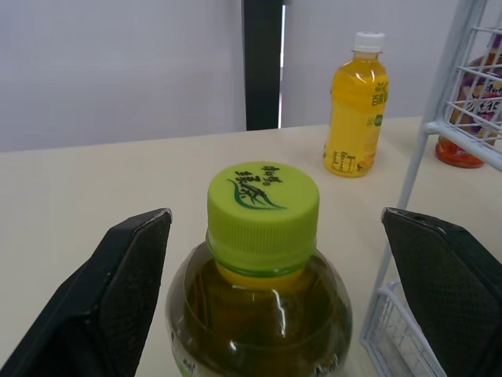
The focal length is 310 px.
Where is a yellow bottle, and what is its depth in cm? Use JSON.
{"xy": [359, 86], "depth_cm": 32.7}
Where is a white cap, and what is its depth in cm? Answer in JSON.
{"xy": [369, 42], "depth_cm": 31.9}
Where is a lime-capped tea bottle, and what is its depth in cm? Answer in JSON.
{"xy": [263, 287], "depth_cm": 7.3}
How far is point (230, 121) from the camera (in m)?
0.670
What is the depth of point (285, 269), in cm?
7.7
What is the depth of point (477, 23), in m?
0.109
